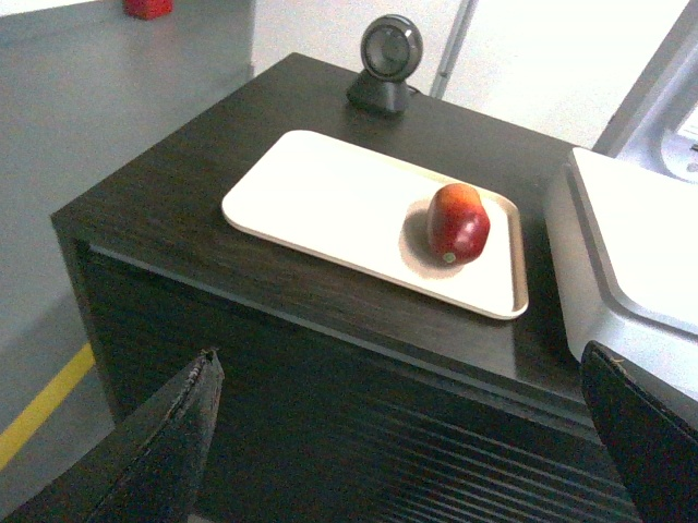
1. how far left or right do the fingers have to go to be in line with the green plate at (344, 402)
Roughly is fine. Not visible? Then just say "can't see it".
can't see it
2. Any mango in view?
yes
